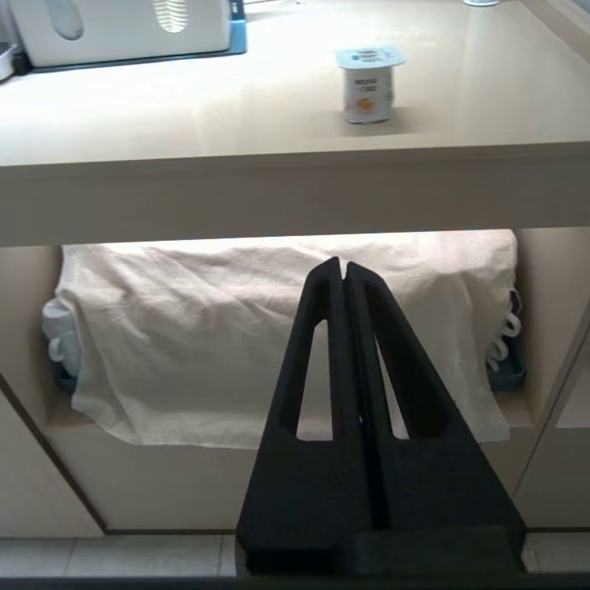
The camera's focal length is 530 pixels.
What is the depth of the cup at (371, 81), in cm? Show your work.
Real size ~ 7.3 cm
Edges: (368, 47), (375, 122)
Size in the image = sqrt((375 - 368)**2 + (122 - 47)**2) = 75 px
Depth = focal length * real size / size in the image = 530 * 7.3 / 75 = 51.6 cm
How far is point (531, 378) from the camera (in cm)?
84.4
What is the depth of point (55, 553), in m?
1.14
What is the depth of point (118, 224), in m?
0.58
